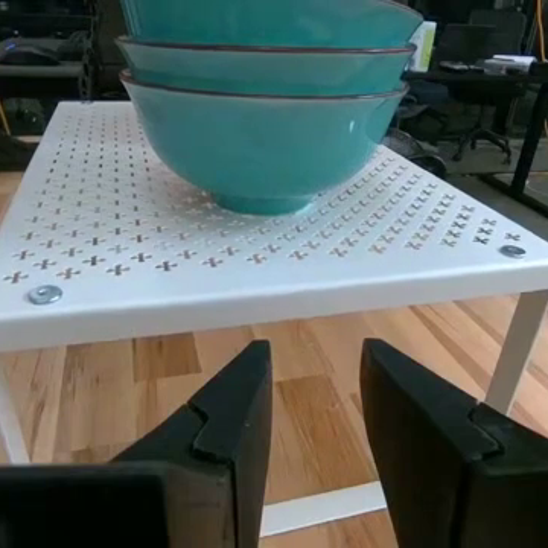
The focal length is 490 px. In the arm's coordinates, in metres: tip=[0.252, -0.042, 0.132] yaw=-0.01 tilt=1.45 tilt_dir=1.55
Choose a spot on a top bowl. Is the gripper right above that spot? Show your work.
Top bowl: pixel (300, 23)
Spot straight below the gripper: below the picture
Error right in the picture ≈ -0.004 m
Error up in the picture ≈ 0.084 m
Picture right, in the arm's axes = (cos(yaw), sin(yaw)) = (cos(-0.01), sin(-0.01)) = (1.000, -0.010)
Picture up, in the arm's axes = (-sin(yaw), cos(yaw)) = (0.010, 1.000)
Move = error right · picture right + error up · picture up = -0.004 · (1.000, -0.010) + 0.084 · (0.010, 1.000) = (-0.003, 0.084) m
New position = tip + move = (0.252, -0.042) + (-0.003, 0.084) = (0.249, 0.042) m
Distance to move = √((-0.003)² + 0.084²) = 0.084 m
Lined up (within 0.02 m)? 0.084 ≥ 0.02, so no
